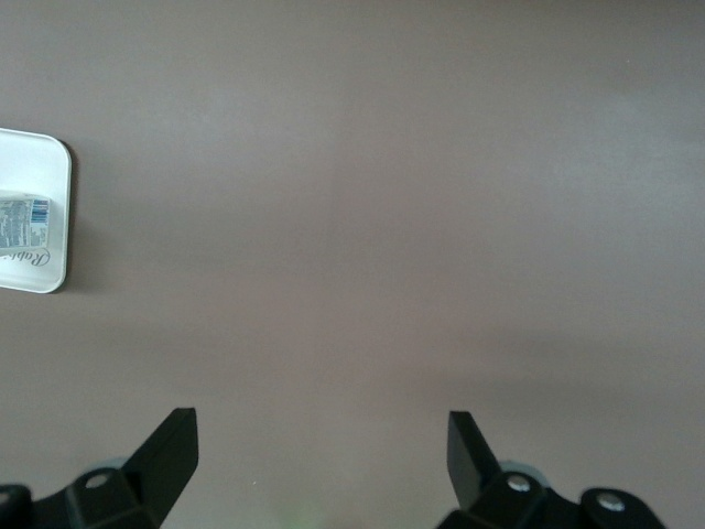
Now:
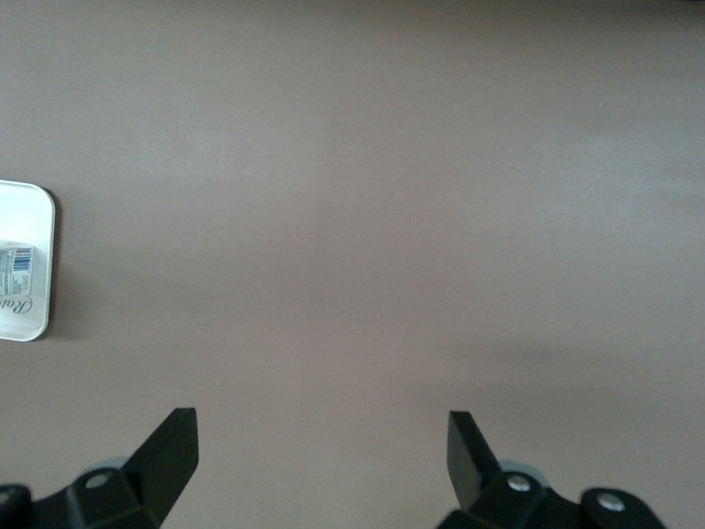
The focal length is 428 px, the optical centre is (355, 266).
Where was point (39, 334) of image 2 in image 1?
[56, 287]
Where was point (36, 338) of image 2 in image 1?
[54, 291]
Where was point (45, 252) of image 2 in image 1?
[62, 205]
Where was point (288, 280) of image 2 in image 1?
[303, 237]
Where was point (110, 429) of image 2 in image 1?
[126, 381]
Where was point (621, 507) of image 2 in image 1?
on the gripper
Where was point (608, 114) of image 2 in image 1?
[636, 71]
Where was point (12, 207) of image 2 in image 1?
[29, 159]
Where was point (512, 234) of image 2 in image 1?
[531, 194]
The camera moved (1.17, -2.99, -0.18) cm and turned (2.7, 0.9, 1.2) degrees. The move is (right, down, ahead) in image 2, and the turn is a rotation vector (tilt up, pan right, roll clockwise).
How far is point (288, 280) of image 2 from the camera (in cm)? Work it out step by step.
In image 1: (303, 237)
Lens distortion: small
With the camera's turn undone = (303, 237) rotated by (-2.7, -0.9, -1.2) degrees = (296, 258)
Disparity in y = 258 - 280 = -22 px
Pixels from centre = 258 - 266 = -8 px
Depth = (focal length * move down - pixels from centre * move ahead) / disparity = (428 * (-2.99) - (-8) * (-0.18)) / (-22) = (-1279.72 - 1.44) / (-22) = -1281.16 / (-22) = 58.2 cm
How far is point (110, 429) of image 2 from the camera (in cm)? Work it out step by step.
In image 1: (126, 381)
Lens distortion: small
With the camera's turn undone = (126, 381) rotated by (-2.7, -0.9, -1.2) degrees = (117, 409)
Disparity in y = 409 - 429 = -20 px
Pixels from centre = 409 - 266 = 143 px
Depth = (focal length * move down - pixels from centre * move ahead) / disparity = (428 * (-2.99) - 143 * (-0.18)) / (-20) = (-1279.72 - (-25.74)) / (-20) = -1253.98 / (-20) = 62.7 cm
